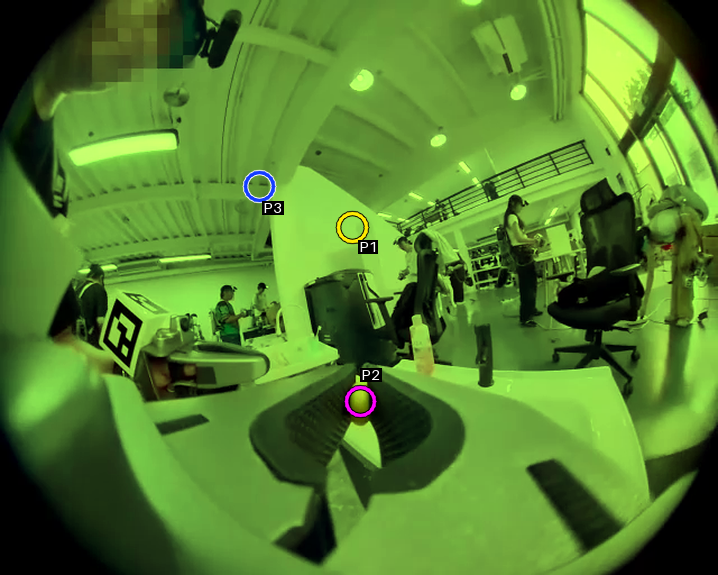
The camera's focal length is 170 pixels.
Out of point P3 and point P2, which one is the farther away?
point P3
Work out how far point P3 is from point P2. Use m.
2.85 meters
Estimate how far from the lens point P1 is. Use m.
3.43 meters
